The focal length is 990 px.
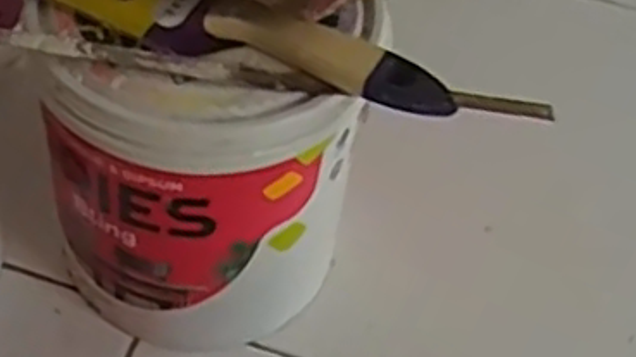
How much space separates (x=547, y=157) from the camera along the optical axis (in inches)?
27.62

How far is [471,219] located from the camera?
667 mm

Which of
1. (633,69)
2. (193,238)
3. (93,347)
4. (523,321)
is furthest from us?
(633,69)

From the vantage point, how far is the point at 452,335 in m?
0.627

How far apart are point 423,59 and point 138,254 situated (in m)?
0.310

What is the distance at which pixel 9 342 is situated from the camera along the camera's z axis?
1.877 ft

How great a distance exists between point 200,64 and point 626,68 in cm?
43.4

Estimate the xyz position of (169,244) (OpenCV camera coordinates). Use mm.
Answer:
(-76, 33, 499)

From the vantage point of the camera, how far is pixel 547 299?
645 mm

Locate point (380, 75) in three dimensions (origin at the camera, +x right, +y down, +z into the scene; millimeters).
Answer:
(27, -46, 449)

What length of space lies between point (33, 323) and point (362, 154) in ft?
0.808

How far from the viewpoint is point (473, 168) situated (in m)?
0.688

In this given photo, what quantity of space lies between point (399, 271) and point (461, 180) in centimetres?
8.3

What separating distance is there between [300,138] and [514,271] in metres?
0.251

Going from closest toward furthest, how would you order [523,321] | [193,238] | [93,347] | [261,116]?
[261,116] → [193,238] → [93,347] → [523,321]

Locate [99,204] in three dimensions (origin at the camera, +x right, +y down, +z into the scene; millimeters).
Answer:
(-111, 13, 493)

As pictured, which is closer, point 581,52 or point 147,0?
point 147,0

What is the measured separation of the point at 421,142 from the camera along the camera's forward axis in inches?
27.37

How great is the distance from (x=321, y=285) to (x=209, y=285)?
0.368ft

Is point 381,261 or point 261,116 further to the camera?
point 381,261

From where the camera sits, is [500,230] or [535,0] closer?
[500,230]

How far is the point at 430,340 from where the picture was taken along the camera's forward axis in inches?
24.51

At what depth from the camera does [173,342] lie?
0.586 m
